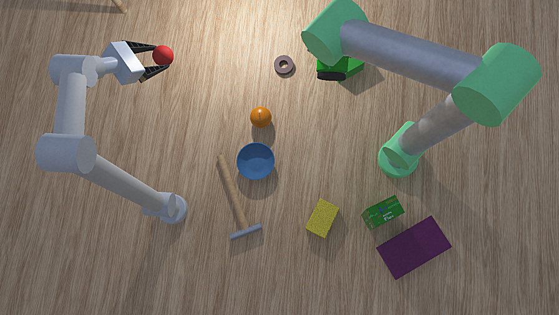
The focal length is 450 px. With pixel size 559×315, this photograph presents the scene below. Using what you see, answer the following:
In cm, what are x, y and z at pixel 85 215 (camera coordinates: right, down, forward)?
(-68.0, 20.3, 156.9)

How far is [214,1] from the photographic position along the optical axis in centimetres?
172.2

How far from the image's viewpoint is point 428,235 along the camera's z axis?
1.431 m

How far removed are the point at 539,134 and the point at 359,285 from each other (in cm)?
78.9

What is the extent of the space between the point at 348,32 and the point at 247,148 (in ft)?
2.392

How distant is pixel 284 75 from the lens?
64.02 inches

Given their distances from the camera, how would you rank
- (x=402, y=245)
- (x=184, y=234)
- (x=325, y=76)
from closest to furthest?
(x=325, y=76) < (x=402, y=245) < (x=184, y=234)

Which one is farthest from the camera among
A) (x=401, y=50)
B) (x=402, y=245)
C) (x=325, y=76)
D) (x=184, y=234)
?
(x=184, y=234)

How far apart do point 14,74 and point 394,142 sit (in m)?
1.449

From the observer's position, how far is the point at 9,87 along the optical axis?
1.712 metres

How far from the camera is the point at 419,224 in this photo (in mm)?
1442

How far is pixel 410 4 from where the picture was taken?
1650mm

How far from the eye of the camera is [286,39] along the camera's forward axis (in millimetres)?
1660

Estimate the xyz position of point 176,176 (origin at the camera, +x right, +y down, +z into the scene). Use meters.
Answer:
(-0.361, 0.067, 1.573)

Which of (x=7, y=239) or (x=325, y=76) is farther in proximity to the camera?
(x=7, y=239)

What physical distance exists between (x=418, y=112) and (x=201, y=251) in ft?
2.897

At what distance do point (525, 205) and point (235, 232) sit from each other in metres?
0.950

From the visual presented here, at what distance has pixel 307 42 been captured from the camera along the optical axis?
97.1 cm

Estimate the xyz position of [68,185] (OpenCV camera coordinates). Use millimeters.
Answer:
(-756, 102, 1599)

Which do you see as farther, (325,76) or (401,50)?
(325,76)

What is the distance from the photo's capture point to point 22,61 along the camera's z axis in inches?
68.25

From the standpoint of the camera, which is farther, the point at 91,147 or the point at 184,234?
the point at 184,234

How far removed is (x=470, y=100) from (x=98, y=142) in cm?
130.8
